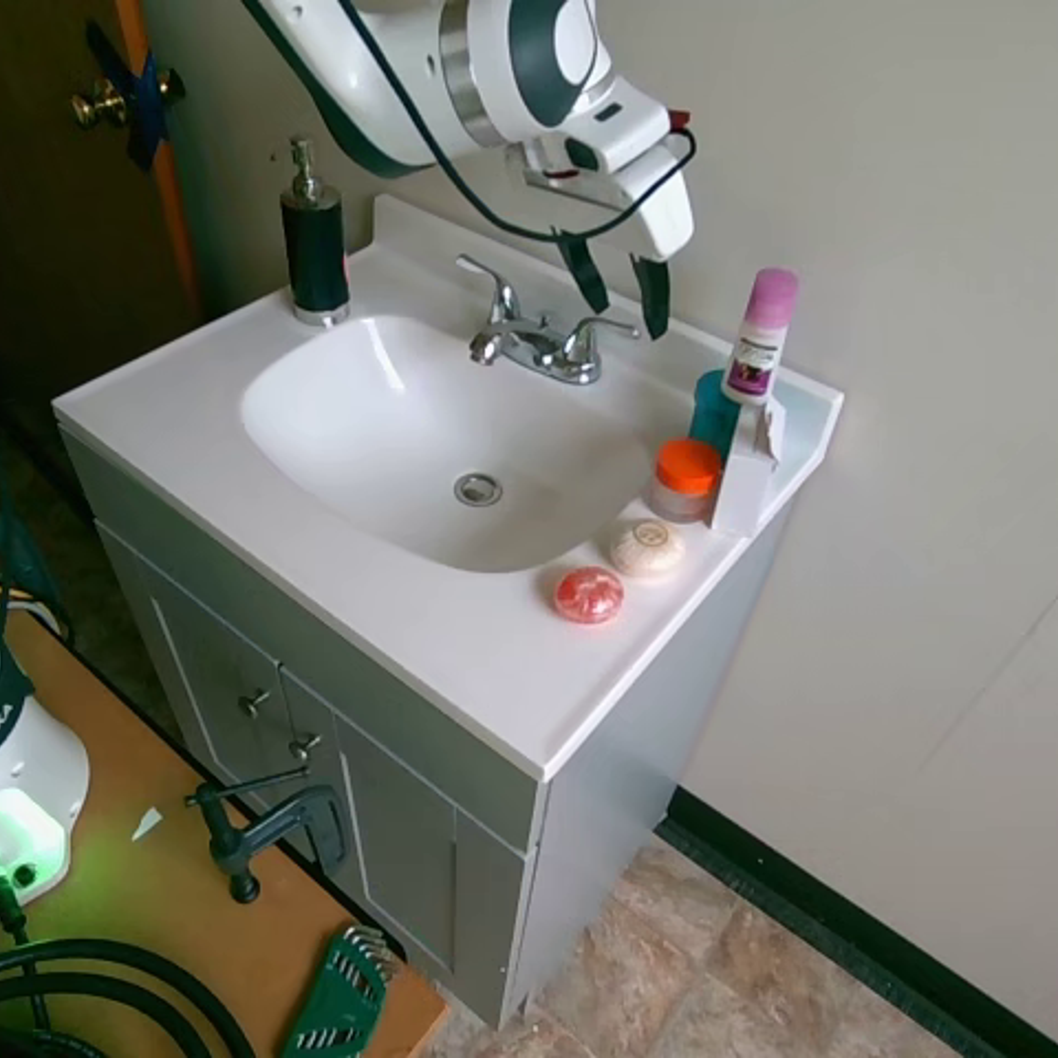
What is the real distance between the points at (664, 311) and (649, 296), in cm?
3.0
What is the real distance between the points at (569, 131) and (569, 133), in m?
0.002
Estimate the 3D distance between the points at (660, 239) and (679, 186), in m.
0.039
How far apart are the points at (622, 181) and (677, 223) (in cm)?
5.5
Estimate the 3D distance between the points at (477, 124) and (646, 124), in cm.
13.4
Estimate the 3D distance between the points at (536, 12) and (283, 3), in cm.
14.9
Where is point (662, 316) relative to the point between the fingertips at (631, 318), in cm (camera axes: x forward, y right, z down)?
-4.9, 1.9, 1.0
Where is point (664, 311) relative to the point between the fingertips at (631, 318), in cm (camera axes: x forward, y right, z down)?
-5.1, 2.0, 0.7
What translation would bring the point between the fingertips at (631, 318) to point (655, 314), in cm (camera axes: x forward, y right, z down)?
-5.6, 1.2, 1.0
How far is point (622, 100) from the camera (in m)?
0.633
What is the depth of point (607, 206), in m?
0.678
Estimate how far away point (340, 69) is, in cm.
55.2
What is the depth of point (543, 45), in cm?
52.4
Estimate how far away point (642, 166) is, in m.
0.628
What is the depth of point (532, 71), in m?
0.528
